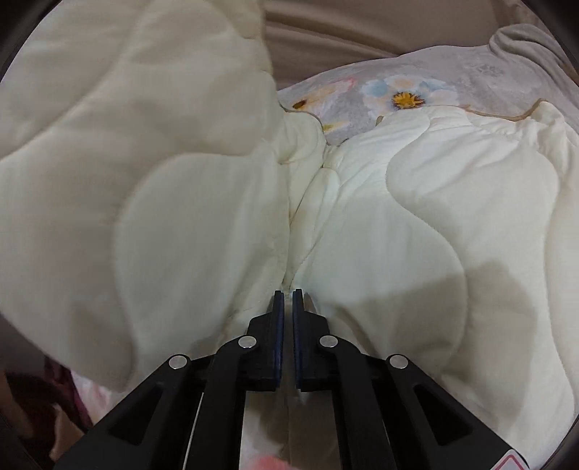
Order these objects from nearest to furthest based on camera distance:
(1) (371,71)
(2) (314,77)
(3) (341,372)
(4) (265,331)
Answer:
(3) (341,372), (4) (265,331), (1) (371,71), (2) (314,77)

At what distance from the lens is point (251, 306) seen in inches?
4.68

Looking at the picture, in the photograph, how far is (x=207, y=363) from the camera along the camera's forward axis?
0.220 feet

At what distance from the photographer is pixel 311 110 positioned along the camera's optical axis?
0.367 meters

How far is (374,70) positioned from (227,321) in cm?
49.3

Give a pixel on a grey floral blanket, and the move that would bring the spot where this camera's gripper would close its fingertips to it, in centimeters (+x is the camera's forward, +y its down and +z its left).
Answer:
[427,76], offset (13.5, -33.7, -24.3)

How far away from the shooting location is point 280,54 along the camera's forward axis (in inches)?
16.19

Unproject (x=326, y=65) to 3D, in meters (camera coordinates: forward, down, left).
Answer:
(0.431, -0.446, -0.088)

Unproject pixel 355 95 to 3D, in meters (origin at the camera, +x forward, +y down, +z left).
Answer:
(0.319, -0.255, -0.111)

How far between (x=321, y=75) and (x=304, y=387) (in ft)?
1.983

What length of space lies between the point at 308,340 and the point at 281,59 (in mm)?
609

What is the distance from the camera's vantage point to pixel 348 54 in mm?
392

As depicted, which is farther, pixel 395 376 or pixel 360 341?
pixel 360 341

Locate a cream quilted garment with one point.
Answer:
[398,224]

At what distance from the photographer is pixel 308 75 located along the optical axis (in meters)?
0.465

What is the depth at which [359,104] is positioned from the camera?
1.009ft

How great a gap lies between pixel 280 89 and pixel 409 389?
0.664 m

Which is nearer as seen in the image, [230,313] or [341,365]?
[341,365]

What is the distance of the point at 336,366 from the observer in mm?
63
